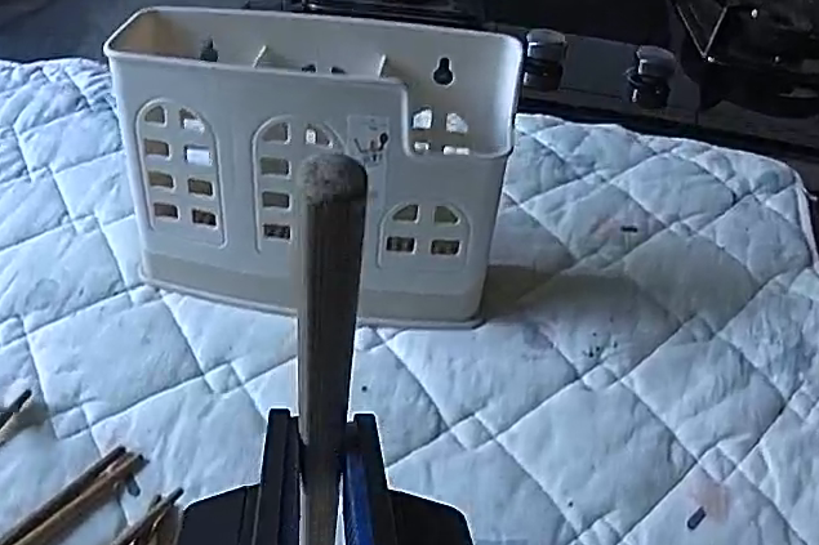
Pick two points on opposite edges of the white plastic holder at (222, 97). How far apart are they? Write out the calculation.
Physical size ≈ 15.5 cm
Opposite edges: (283, 311), (318, 15)
Size in pixels = sqrt((318 - 283)^2 + (311 - 15)^2) = 298 px
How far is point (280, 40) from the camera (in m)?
0.399
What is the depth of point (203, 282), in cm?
43.1
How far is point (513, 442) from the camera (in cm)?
35.3
